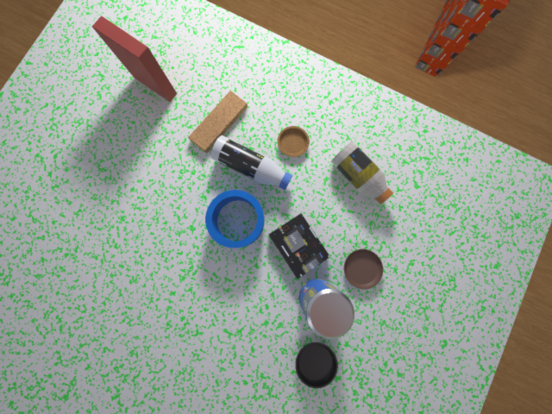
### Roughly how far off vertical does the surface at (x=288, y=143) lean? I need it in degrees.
90 deg.

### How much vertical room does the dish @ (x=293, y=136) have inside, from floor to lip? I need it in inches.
0.3 in.

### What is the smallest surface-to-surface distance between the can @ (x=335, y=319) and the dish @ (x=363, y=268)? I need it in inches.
1.1 in.

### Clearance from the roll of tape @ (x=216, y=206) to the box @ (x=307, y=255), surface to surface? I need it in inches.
0.5 in.

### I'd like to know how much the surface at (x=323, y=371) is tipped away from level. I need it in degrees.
0 deg.

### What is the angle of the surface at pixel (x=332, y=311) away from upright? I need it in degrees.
90 deg.

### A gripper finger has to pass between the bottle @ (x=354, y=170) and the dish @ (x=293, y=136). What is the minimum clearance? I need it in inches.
2.0 in.

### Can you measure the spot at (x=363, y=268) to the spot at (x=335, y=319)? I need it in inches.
6.1 in.

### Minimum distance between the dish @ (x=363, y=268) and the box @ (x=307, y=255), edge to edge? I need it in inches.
1.2 in.

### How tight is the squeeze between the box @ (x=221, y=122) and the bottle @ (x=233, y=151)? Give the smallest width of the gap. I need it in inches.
0.5 in.

